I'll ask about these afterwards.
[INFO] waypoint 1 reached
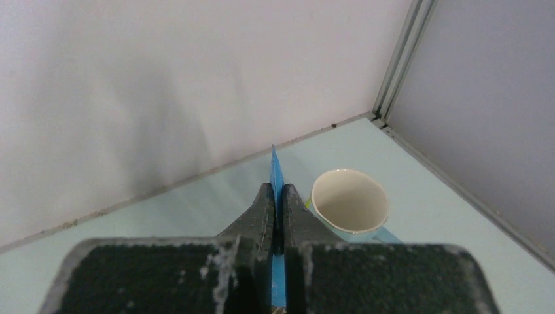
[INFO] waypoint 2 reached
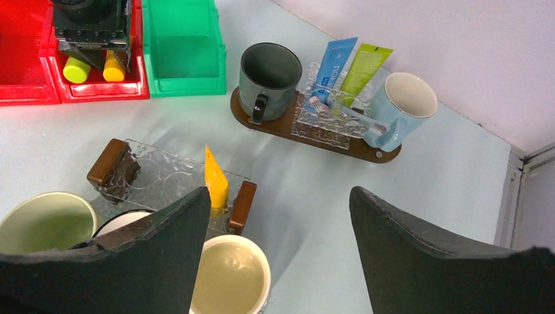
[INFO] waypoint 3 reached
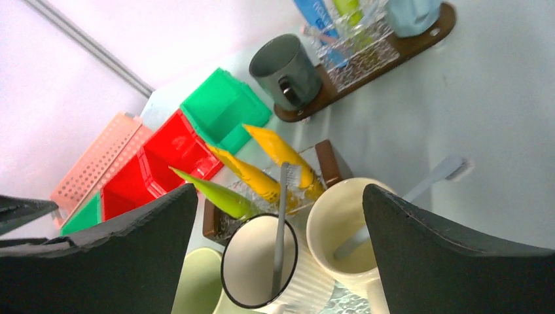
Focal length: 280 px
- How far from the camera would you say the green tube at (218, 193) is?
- ~32.6 centimeters
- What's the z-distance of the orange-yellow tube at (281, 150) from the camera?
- ~27.6 centimeters
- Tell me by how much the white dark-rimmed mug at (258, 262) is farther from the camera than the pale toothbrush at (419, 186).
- ~9.3 centimeters
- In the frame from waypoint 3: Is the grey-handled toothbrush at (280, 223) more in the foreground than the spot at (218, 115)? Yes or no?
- yes
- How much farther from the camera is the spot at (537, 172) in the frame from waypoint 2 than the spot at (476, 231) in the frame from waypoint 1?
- 13.6 centimeters
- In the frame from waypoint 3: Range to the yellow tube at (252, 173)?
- ~30.1 centimeters
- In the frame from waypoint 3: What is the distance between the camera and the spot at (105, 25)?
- ~79.3 centimeters
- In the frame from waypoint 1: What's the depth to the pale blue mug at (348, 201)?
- ~33.6 centimeters
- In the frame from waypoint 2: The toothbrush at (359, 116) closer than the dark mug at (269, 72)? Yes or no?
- yes
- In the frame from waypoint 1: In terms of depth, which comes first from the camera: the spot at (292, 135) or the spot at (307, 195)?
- the spot at (307, 195)
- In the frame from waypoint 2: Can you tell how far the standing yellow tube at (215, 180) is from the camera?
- ~27.7 centimeters
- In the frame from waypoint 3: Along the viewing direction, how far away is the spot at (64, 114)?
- ~77.9 centimeters
